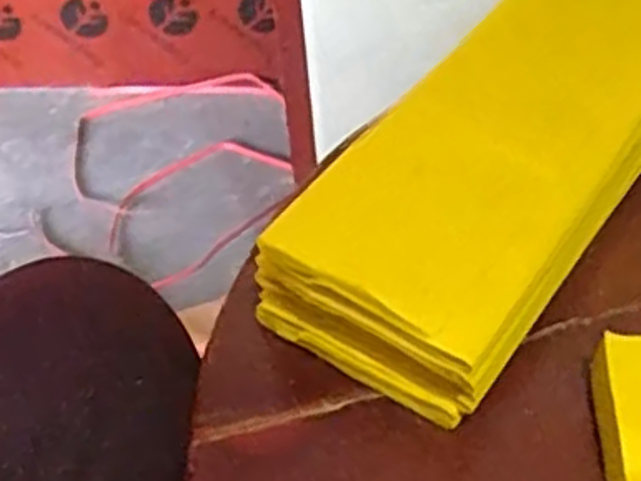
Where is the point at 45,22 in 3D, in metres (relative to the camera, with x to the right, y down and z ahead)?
(-0.423, -0.336, 1.435)

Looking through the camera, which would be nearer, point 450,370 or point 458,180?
point 450,370

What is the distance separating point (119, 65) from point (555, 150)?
1.128 meters

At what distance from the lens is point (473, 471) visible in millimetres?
431

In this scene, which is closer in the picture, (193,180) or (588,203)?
(588,203)

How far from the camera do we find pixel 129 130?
4.686 feet

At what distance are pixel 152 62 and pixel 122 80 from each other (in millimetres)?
59

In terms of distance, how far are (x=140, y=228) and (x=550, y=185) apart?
879 millimetres

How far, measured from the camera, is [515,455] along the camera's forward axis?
43.4 centimetres

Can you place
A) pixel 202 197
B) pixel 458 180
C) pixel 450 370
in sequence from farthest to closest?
pixel 202 197 > pixel 458 180 > pixel 450 370

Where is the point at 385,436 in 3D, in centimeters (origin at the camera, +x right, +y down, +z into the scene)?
(3.0, 9.1, 44.6)

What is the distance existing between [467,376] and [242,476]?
11.3cm

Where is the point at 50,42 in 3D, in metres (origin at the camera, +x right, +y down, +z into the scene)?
(-0.423, -0.311, 1.464)

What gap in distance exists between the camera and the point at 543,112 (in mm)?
501

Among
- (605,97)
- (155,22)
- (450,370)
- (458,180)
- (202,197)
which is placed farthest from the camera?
(155,22)

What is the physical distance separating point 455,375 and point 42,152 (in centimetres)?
108.2

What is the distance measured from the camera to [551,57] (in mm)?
530

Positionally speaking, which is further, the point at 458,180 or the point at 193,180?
the point at 193,180

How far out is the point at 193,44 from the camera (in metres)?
1.456

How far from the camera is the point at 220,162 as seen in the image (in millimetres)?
1355

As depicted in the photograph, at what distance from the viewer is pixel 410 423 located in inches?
17.71

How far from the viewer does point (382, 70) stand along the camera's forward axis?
79.7 centimetres

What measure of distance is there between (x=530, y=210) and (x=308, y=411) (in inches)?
5.68
